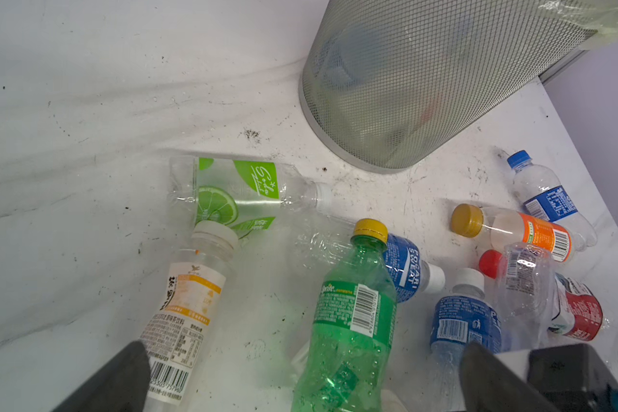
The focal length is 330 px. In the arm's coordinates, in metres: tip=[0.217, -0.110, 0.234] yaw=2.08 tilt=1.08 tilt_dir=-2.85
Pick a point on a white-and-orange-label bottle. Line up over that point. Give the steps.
White-and-orange-label bottle: at (179, 322)
Going straight down, the gripper lands at: (206, 389)
Offset right in the picture ≈ -0.031 m
Offset up in the picture ≈ 0.036 m
Picture right, in the arm's axes = (cos(yaw), sin(yaw)) = (cos(2.08), sin(2.08)) = (-0.487, 0.873)
Picture up, in the arm's axes = (-sin(yaw), cos(yaw)) = (-0.873, -0.487)
Move = offset right × picture right + offset up × picture up = -0.031 × (-0.487, 0.873) + 0.036 × (-0.873, -0.487) = (-0.016, -0.045) m
New position = tip + move = (0.217, -0.110) + (-0.016, -0.045) = (0.201, -0.155) m
Distance to move = √((-0.016)² + (-0.045)²) = 0.048 m
Lined up before moving (within 0.02 m)? 0.048 ≥ 0.02, so no
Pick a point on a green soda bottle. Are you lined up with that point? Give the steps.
Green soda bottle: at (347, 343)
Going straight down, the gripper lands at: (206, 389)
Offset right in the picture ≈ 0.081 m
Offset up in the picture ≈ 0.022 m
Picture right, in the arm's axes = (cos(yaw), sin(yaw)) = (cos(2.08), sin(2.08)) = (-0.487, 0.873)
Picture up, in the arm's axes = (-sin(yaw), cos(yaw)) = (-0.873, -0.487)
Move = offset right × picture right + offset up × picture up = 0.081 × (-0.487, 0.873) + 0.022 × (-0.873, -0.487) = (-0.059, 0.060) m
New position = tip + move = (0.217, -0.110) + (-0.059, 0.060) = (0.158, -0.050) m
Distance to move = √((-0.059)² + 0.060²) = 0.084 m
Lined up (within 0.02 m)? 0.084 ≥ 0.02, so no
